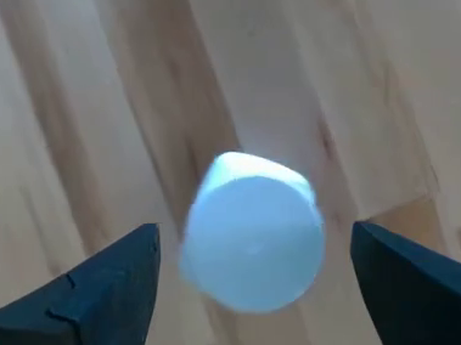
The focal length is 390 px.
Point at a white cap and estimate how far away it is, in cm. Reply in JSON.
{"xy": [253, 250], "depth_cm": 11.0}
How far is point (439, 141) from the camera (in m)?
0.201
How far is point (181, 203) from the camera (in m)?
0.191
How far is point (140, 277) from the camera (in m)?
0.085
